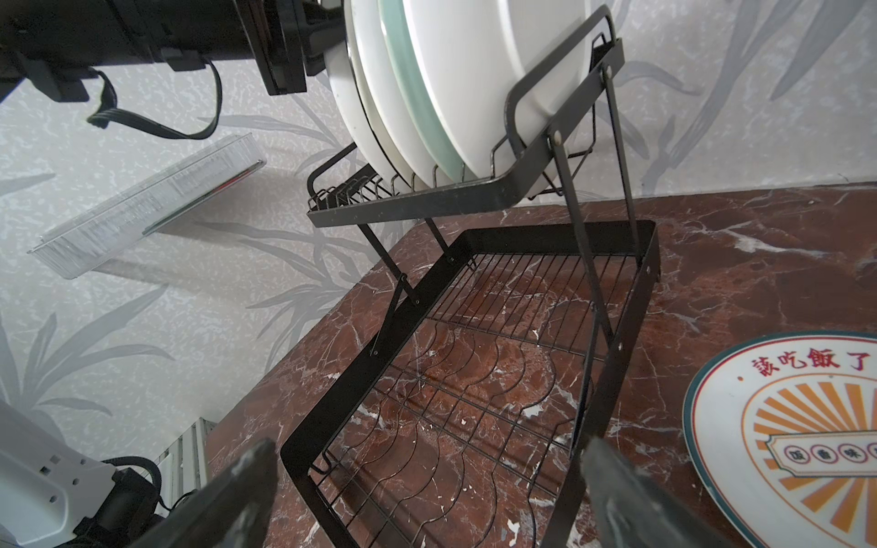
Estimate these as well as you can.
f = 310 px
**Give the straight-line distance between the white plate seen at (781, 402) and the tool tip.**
0.306 metres

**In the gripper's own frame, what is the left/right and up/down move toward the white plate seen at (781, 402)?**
right 0.269 metres and down 0.098 metres

